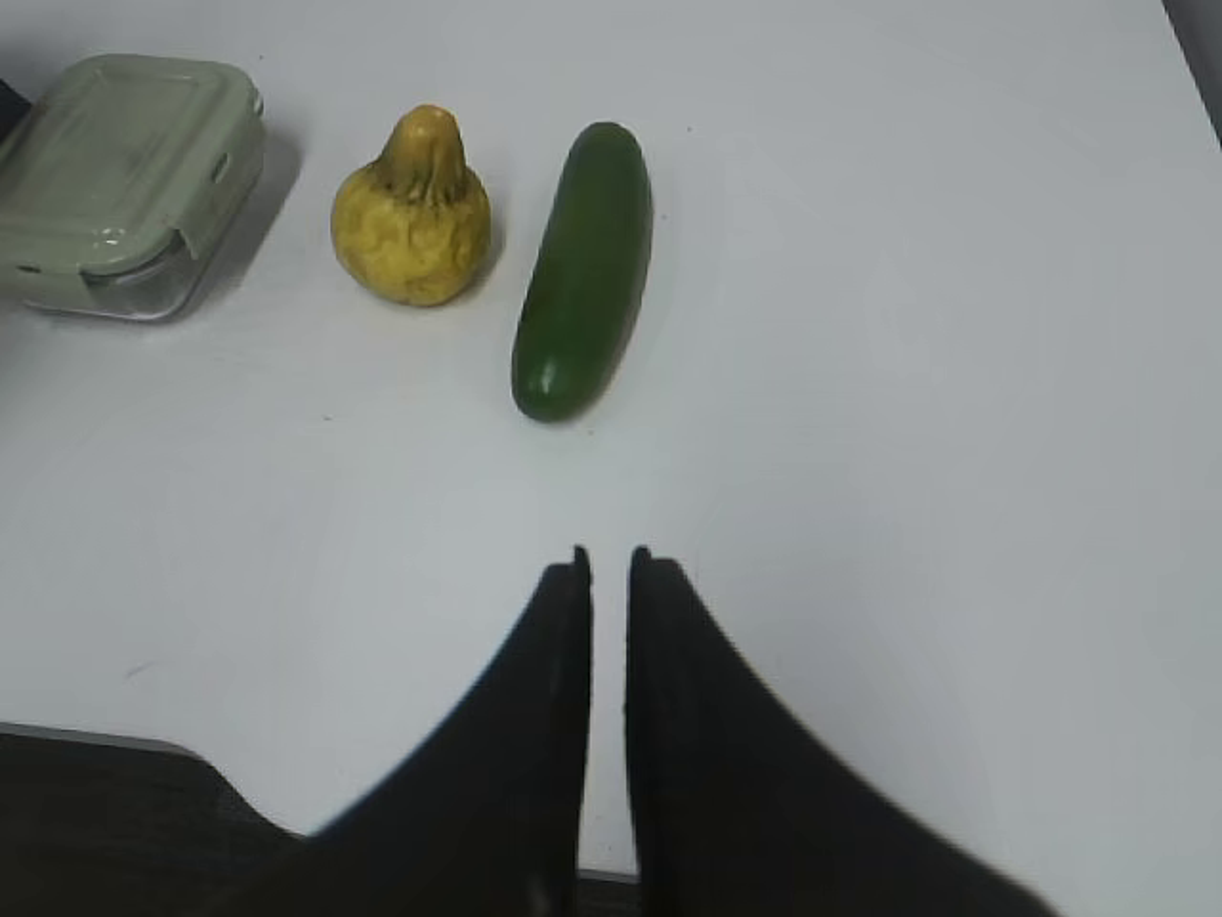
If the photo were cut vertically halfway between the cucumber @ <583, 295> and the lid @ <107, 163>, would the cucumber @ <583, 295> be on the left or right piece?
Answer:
right
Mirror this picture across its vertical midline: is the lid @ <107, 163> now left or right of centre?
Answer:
right
